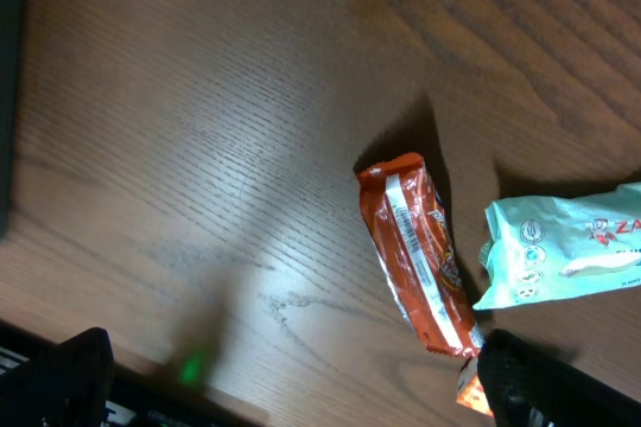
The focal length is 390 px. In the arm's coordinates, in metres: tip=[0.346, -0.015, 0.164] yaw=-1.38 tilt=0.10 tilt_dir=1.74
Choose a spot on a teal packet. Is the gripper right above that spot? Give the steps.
Teal packet: pixel (582, 247)
Where the gripper would land: (320, 148)
Gap right in the picture ≈ 0.151 m
Gap up in the picture ≈ -0.037 m
Picture right, in the arm's axes = (cos(yaw), sin(yaw)) = (cos(-1.38), sin(-1.38)) = (0.190, -0.982)
Picture up, in the arm's axes = (-sin(yaw), cos(yaw)) = (0.982, 0.190)
Move = gap right * picture right + gap up * picture up = 0.151 * (0.190, -0.982) + (-0.037) * (0.982, 0.190) = (-0.008, -0.155) m
Target = tip + move = (0.346, -0.015) + (-0.008, -0.155) = (0.338, -0.170) m
Length of the move = sqrt((-0.008)^2 + (-0.155)^2) = 0.155 m
Lined up (within 0.02 m)? 0.155 >= 0.02, so no
